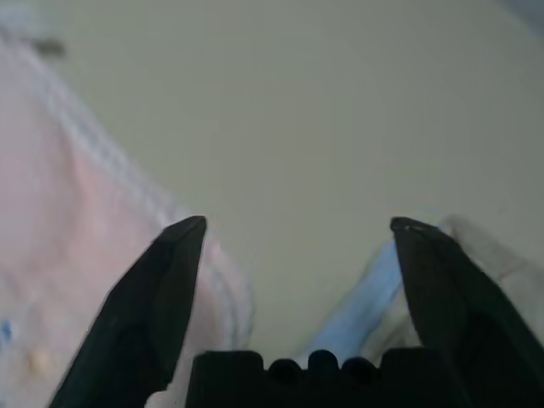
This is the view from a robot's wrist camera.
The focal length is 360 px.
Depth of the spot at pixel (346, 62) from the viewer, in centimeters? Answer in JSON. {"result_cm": 38}
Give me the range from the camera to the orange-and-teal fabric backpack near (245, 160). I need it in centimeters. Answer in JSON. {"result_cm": null}
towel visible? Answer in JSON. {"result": true}
